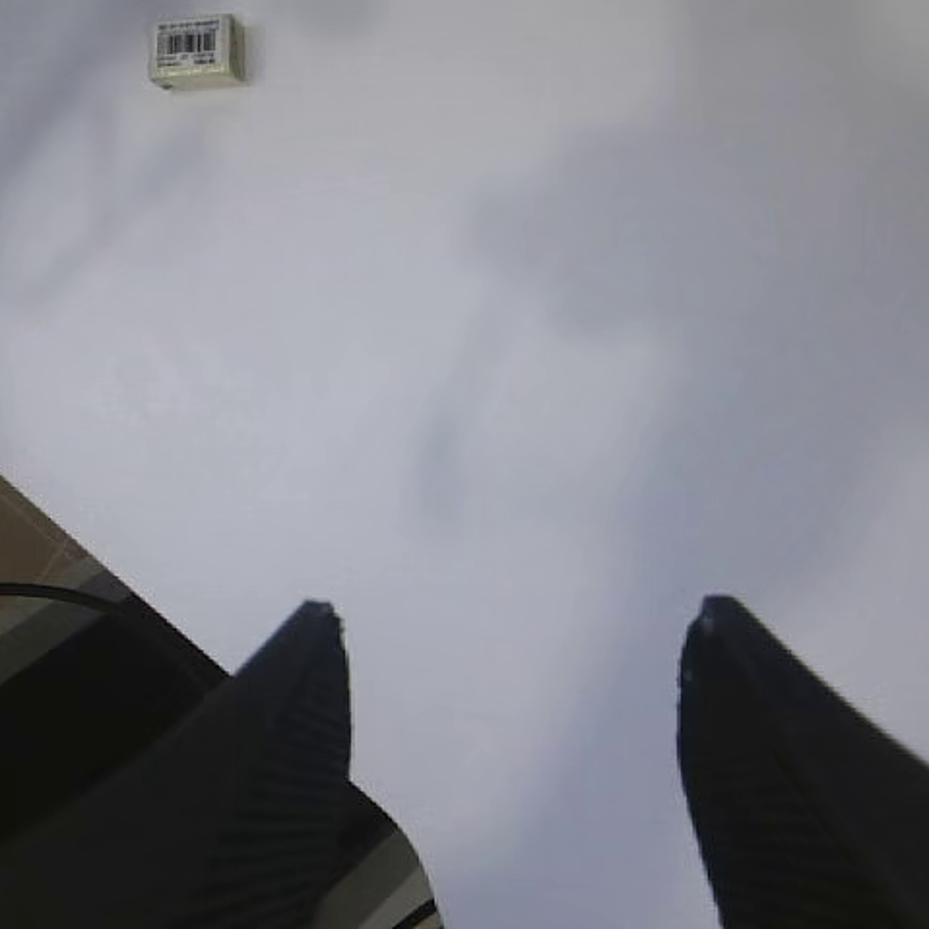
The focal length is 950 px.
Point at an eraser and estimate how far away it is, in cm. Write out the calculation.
Location: (196, 49)
Edge pixels: (153, 54), (246, 50)
Size in pixels = √((246 − 153)² + (54 − 50)²) = 93 px
True size ≈ 3.3 cm
Depth = focal length × true size / size in pixels = 950 × 3.3 / 93 = 33.7 cm
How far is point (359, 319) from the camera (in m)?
0.346
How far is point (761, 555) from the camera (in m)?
0.315
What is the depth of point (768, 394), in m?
0.317
